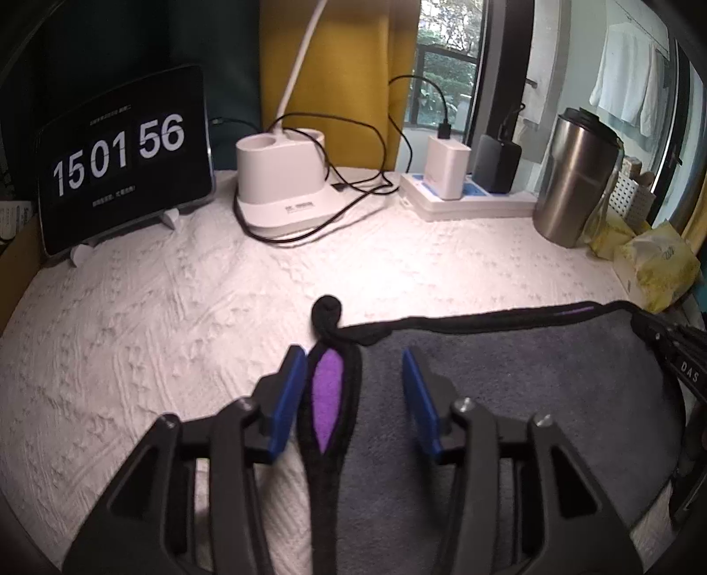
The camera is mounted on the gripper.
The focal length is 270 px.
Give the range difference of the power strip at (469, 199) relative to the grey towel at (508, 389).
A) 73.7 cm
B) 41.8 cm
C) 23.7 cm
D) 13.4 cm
D) 13.4 cm
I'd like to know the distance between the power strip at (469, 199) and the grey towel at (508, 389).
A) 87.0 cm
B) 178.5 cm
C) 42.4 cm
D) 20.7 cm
D) 20.7 cm
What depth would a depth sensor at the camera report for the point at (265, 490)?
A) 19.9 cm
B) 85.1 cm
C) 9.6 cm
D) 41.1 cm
C) 9.6 cm
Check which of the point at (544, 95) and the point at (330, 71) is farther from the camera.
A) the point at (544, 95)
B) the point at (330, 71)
A) the point at (544, 95)
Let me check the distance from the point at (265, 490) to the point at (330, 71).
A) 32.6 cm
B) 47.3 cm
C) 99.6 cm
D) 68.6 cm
A) 32.6 cm
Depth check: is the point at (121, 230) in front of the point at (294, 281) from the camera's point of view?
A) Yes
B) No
B) No
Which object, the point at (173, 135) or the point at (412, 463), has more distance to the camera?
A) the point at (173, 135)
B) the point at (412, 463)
A) the point at (173, 135)
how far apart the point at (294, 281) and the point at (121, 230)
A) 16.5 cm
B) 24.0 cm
B) 24.0 cm
